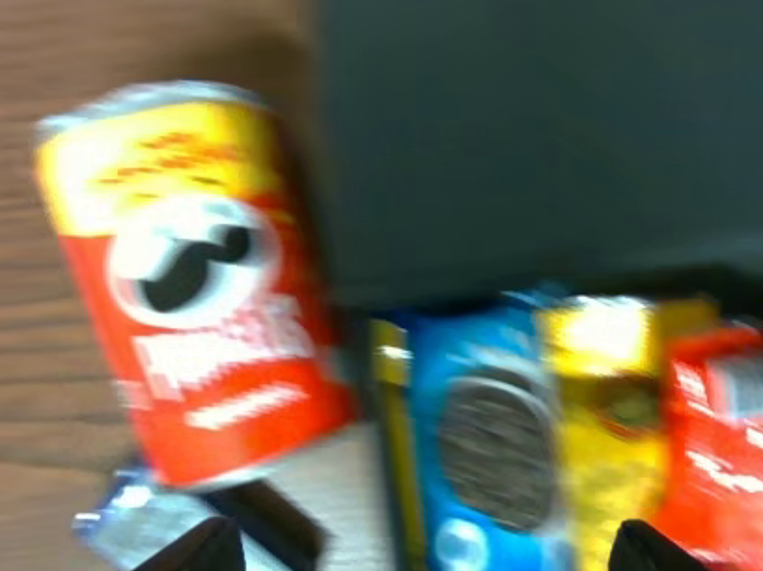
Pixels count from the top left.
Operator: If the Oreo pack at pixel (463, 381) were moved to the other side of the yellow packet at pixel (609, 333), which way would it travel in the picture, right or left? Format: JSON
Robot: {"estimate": "right"}
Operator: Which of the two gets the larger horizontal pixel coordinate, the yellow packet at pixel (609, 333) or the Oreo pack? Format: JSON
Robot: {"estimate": "the yellow packet"}
